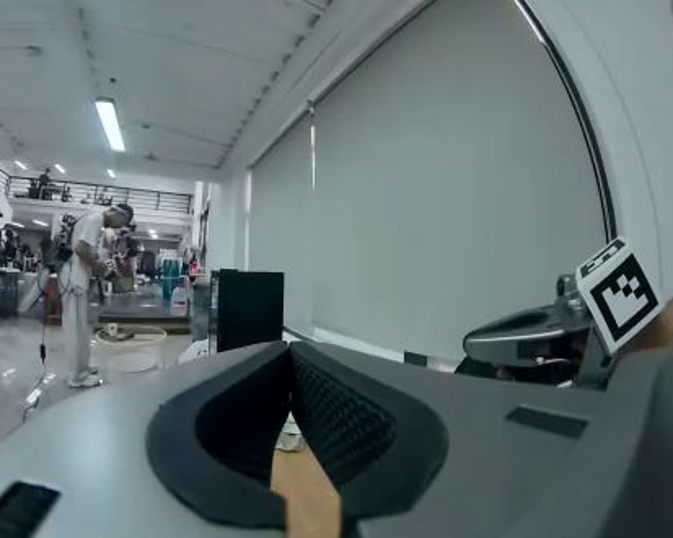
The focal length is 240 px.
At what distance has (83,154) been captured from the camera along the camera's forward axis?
2383 mm

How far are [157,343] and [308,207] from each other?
1.689 metres

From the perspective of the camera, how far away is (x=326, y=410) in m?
0.091

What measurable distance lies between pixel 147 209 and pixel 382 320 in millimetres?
5478

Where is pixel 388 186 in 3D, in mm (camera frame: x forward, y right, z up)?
(1401, 316, 472)

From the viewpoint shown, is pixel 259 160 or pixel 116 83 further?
pixel 259 160

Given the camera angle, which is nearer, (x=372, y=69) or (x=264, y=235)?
(x=372, y=69)

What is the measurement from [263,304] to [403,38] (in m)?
1.887

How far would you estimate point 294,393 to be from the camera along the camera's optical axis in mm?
108

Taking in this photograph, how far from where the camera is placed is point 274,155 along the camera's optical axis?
259.2cm

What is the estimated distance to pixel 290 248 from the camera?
2.268m

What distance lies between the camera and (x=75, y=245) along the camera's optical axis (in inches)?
44.59

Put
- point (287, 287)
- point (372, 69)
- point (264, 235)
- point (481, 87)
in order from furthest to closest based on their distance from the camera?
1. point (264, 235)
2. point (287, 287)
3. point (372, 69)
4. point (481, 87)

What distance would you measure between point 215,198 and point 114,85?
2.830m

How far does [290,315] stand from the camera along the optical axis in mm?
2262

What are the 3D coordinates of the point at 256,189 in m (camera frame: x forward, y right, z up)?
(3.025, -1.046, 1.041)

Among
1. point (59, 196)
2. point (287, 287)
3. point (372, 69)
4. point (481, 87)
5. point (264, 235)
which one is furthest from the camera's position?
point (59, 196)

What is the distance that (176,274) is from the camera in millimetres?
4692

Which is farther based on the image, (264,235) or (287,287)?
(264,235)

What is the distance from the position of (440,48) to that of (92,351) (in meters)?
4.004

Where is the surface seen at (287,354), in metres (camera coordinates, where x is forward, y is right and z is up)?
(0.107, -0.021, -0.038)

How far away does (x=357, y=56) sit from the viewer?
54.75 inches

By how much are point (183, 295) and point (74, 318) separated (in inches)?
96.56
